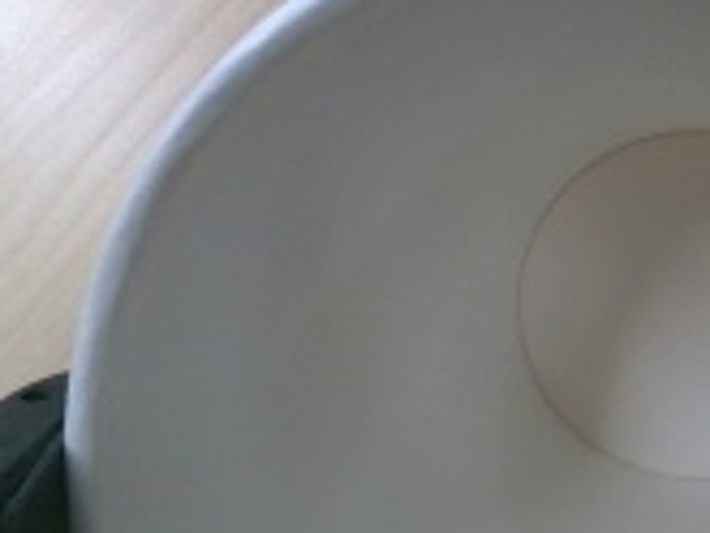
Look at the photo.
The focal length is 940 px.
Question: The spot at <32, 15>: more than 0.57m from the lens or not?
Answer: no

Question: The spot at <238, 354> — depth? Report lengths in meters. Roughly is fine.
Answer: approx. 0.08m

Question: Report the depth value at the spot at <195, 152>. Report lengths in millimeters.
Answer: approx. 63mm

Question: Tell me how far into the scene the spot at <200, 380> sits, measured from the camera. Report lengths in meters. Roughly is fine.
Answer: approx. 0.08m

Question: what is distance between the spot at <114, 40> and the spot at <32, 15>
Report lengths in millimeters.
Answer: approx. 31mm

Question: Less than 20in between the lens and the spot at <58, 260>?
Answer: yes

